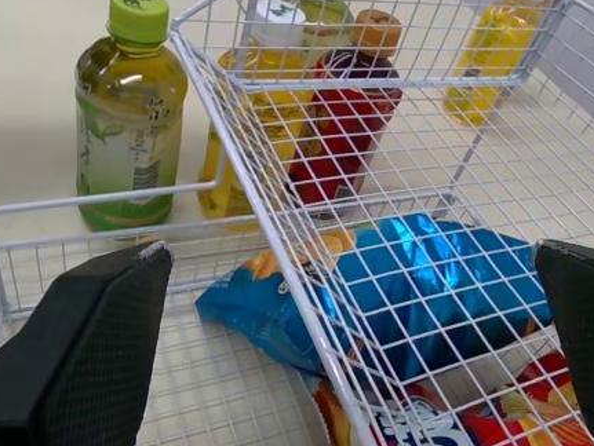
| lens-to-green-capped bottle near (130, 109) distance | 11.2 inches |
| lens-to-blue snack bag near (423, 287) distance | 9.9 inches |
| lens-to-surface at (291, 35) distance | 11.8 inches |
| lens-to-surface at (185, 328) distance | 12.3 inches |
